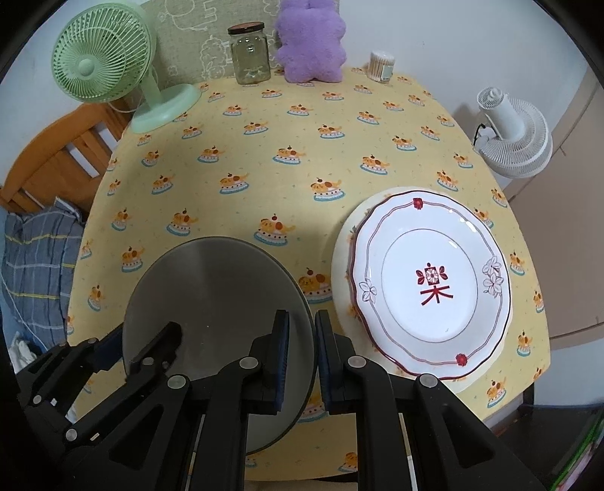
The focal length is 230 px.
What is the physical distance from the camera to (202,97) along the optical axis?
0.370 metres

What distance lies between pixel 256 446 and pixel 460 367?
166 millimetres

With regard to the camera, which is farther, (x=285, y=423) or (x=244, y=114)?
(x=244, y=114)

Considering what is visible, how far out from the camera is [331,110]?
33.3 cm

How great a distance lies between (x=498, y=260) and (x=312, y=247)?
205 mm

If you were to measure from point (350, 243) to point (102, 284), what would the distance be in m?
0.311

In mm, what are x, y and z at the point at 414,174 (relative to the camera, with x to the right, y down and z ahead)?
(157, -116, 279)

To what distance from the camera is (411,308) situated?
0.190 m

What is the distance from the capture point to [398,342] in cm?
16.0

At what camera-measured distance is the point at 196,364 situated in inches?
5.60

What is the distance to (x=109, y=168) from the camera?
0.305m

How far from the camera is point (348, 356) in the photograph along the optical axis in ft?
0.272

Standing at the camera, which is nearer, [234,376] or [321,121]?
[234,376]

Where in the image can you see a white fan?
(517,132)

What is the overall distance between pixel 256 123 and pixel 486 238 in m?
0.356

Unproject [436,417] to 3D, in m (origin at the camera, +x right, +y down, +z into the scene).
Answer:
(0.040, 0.047, 0.048)

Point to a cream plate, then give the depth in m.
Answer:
(340,261), 0.189 m

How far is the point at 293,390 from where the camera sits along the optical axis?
0.333ft

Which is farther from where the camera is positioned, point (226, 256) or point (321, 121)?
point (321, 121)
